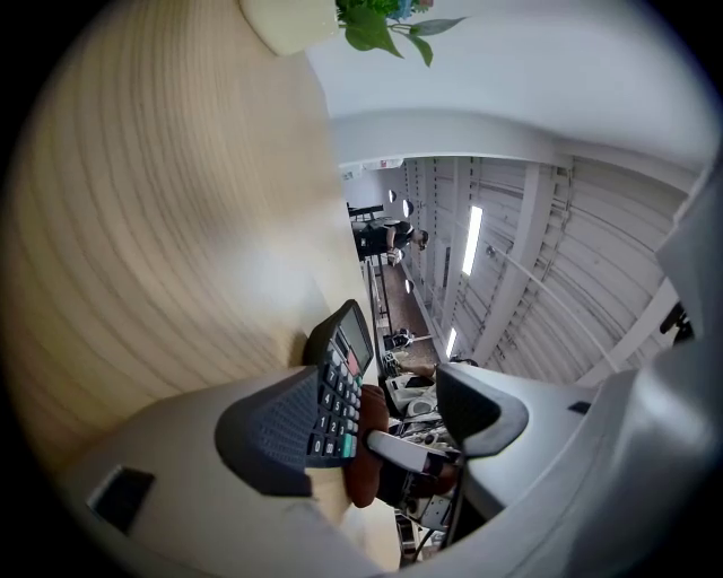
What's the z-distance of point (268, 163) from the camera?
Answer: 102 millimetres
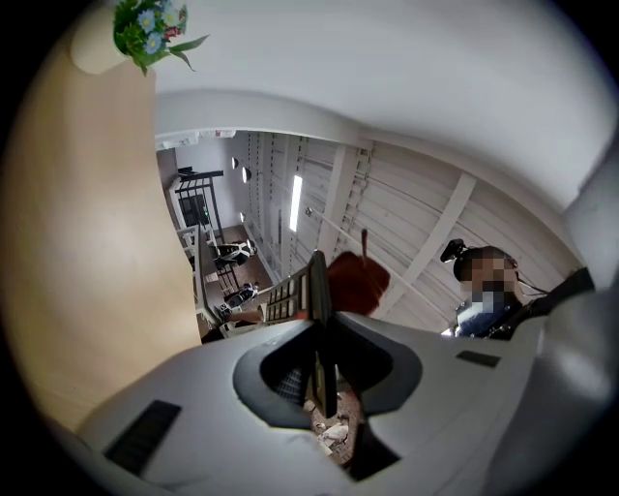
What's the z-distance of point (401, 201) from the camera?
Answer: 1719 millimetres
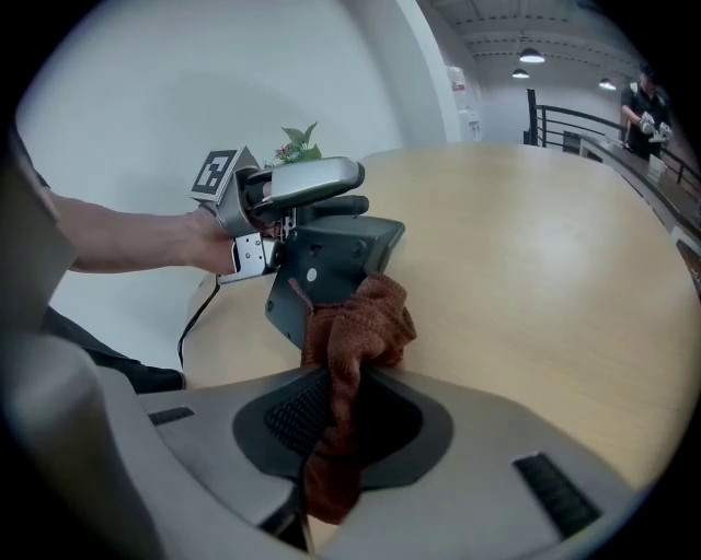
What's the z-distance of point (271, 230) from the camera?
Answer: 173 millimetres
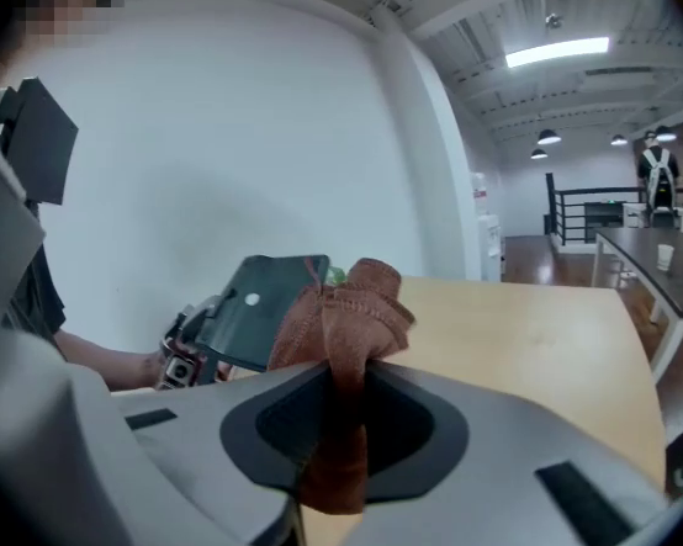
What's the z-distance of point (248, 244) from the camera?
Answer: 593 millimetres
